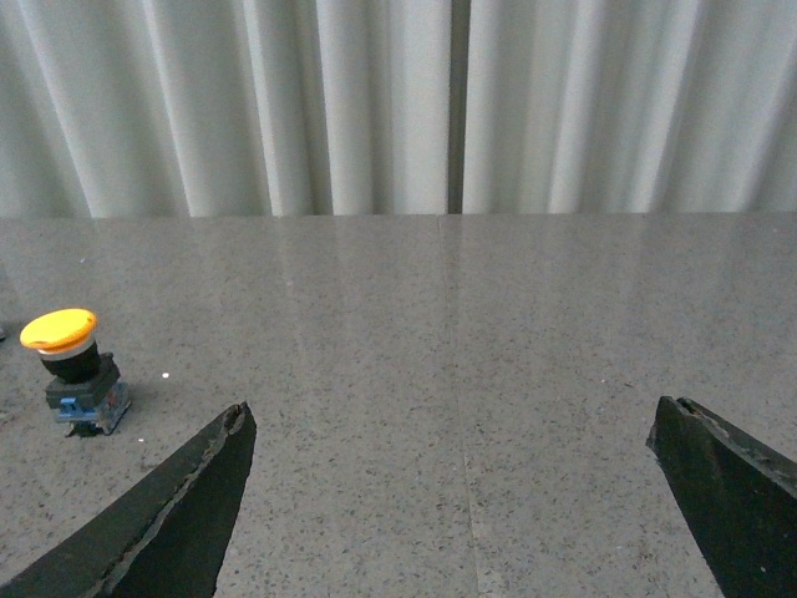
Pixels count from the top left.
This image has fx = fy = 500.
**Still short of the yellow cap seen at x=59, y=330 after the jaws advance 3 inches straight ahead?**
yes

**Tell me the sideways distance I'd have to cover to line up with the yellow cap seen at x=59, y=330. Give it in inches. Use signs: + is right.**
-8.0

